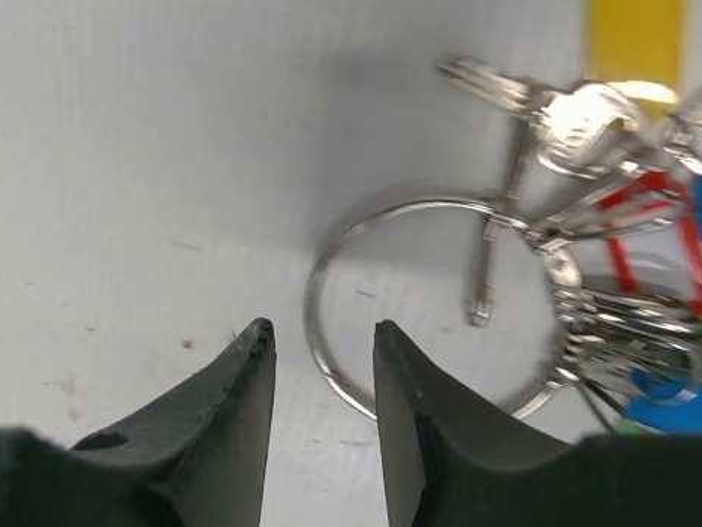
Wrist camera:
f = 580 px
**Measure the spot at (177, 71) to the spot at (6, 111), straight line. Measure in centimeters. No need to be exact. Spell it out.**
Six centimetres.

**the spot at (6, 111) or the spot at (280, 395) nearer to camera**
The spot at (6, 111).

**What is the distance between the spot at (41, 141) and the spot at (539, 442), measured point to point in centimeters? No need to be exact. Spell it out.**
Seventeen centimetres.

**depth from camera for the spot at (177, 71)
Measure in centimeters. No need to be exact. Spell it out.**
Sixteen centimetres.

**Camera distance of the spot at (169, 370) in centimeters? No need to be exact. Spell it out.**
Twenty centimetres.

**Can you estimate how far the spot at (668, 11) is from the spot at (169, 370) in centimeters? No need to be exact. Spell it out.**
Eighteen centimetres.

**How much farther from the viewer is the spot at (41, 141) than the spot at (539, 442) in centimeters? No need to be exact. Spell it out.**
Ten centimetres.

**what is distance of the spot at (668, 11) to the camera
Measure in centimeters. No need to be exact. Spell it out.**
Fourteen centimetres.

